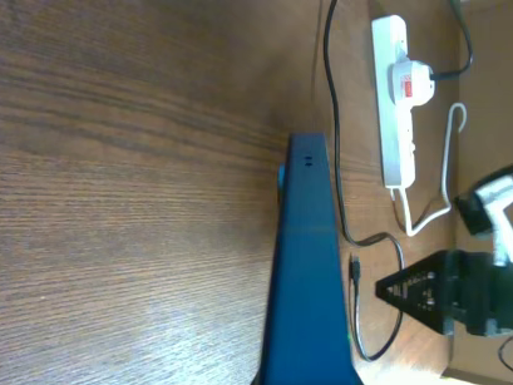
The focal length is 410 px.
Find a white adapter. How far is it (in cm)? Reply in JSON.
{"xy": [405, 87], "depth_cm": 46.5}
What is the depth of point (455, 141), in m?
0.86
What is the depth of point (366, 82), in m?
0.47
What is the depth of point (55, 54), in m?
0.19
